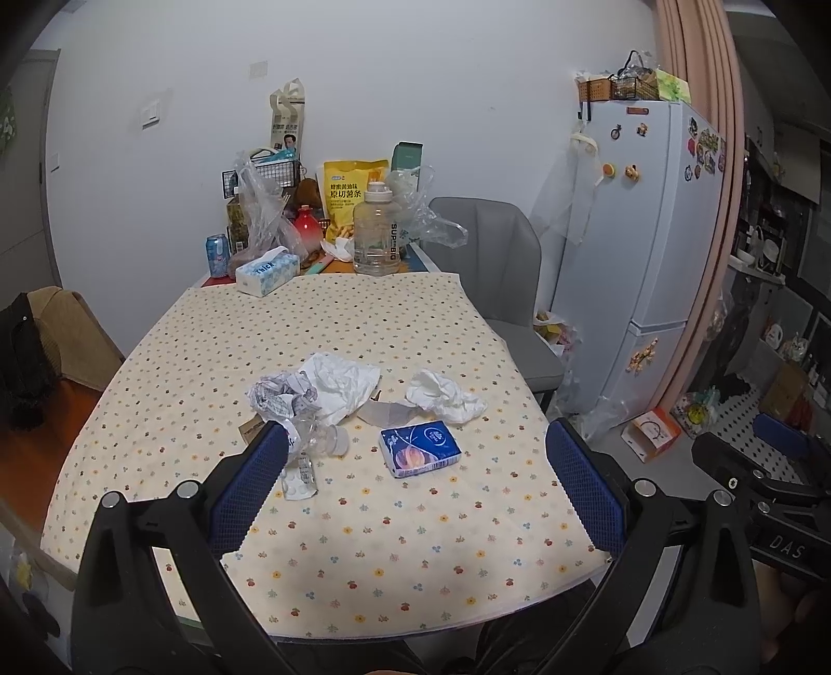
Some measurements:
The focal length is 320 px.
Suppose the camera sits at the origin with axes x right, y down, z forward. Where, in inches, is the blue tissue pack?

(0.3, 4.8, 12.5)

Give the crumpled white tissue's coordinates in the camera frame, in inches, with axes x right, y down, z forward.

(1.4, 3.0, 14.7)

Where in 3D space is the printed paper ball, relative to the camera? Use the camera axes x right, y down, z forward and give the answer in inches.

(-5.5, 2.5, 11.9)

